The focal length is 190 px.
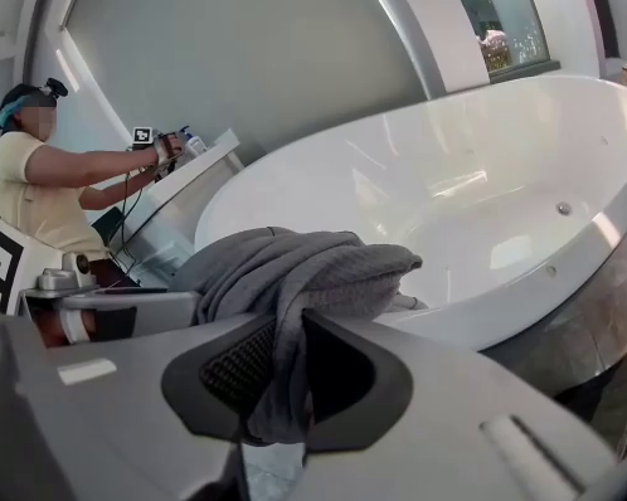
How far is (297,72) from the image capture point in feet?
1.90

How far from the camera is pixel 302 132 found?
777mm

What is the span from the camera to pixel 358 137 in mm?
592

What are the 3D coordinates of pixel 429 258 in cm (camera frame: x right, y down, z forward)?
(40.7, 3.8, 62.8)

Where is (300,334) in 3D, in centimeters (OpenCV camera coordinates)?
(-0.7, 4.6, 10.3)

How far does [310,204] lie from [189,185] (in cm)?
38.1

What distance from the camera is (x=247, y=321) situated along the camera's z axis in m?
0.09

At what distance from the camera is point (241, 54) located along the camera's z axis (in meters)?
0.51

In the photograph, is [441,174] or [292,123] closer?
[441,174]

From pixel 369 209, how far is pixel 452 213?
1.113ft

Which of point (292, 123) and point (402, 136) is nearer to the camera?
point (402, 136)

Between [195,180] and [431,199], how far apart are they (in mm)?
853

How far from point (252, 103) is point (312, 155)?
0.45m

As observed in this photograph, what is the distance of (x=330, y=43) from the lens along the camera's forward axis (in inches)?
19.09

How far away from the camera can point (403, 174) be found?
645mm

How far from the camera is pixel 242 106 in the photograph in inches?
27.06

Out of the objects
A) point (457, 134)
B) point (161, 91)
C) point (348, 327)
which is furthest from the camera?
point (161, 91)
